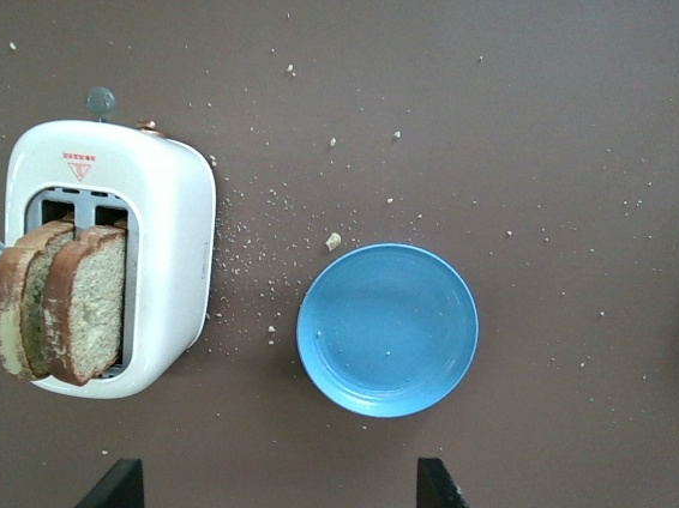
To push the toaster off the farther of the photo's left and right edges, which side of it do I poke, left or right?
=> left
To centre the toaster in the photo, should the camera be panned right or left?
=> left
